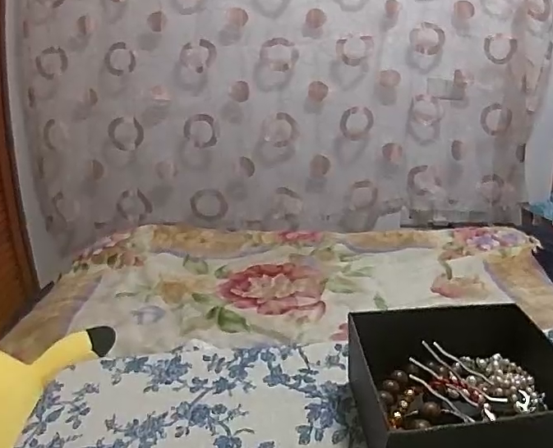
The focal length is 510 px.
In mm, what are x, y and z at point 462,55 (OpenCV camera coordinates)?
(758, -771, 2021)

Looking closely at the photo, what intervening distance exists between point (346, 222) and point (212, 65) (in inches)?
35.90

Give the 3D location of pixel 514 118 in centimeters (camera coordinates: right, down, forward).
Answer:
(103.2, -52.3, 207.5)

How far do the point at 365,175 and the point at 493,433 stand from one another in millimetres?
2012

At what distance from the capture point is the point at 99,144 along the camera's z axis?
211.7 centimetres

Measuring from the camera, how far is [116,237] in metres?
1.443

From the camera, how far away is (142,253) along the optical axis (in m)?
1.342

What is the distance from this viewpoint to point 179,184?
7.143 feet

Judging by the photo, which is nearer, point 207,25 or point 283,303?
point 283,303

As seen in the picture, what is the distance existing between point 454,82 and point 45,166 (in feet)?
5.952

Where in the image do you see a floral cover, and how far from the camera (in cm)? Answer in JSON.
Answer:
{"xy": [297, 283], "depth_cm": 121.5}

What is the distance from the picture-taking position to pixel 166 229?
147.7 cm

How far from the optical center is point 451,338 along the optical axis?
1.123ft

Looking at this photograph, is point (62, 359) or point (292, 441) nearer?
point (292, 441)

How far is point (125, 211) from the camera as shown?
2200mm

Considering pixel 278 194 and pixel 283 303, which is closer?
pixel 283 303

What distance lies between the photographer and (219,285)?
123.9 cm

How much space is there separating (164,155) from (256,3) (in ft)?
2.432

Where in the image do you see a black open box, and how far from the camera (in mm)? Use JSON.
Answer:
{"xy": [478, 441], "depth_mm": 223}
